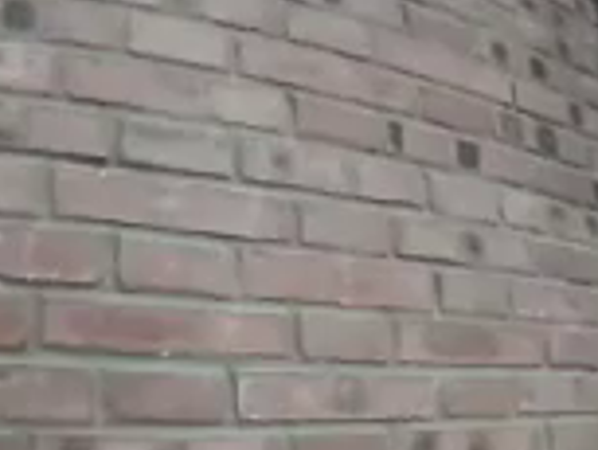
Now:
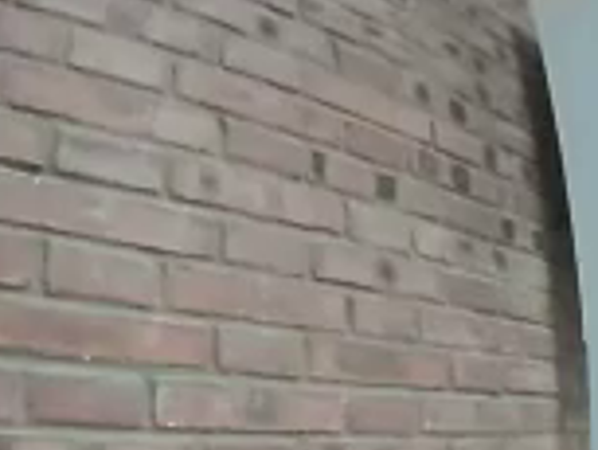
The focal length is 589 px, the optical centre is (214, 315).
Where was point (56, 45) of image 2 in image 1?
[113, 32]
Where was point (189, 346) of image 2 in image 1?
[270, 335]
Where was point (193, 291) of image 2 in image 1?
[271, 277]
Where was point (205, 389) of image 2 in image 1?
[288, 378]
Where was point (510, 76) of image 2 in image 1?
[590, 28]
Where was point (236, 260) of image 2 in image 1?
[314, 242]
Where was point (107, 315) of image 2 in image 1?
[183, 307]
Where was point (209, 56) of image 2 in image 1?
[272, 30]
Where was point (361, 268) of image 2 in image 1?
[446, 242]
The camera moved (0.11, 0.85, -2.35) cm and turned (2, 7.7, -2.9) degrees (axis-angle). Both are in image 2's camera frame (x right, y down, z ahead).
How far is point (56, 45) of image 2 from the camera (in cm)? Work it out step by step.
Match in image 1: (113, 32)
Lens distortion: too large to triangulate
Depth ≈ 58.0 cm
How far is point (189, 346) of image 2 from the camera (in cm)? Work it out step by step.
Match in image 1: (270, 335)
Lens distortion: small
Without the rotation = (270, 335) rotated by (-2, -7.7, 2.9) degrees = (189, 356)
Disparity in y = 356 - 346 = 10 px
Pixels from centre = 356 - 315 = 41 px
Depth = (focal length · move down - pixels from centre · move ahead) / disparity = (589 · 0.85 - 41 · (-2.35)) / 10 = (500.65 - (-96.35)) / 10 = 597 / 10 = 59.7 cm
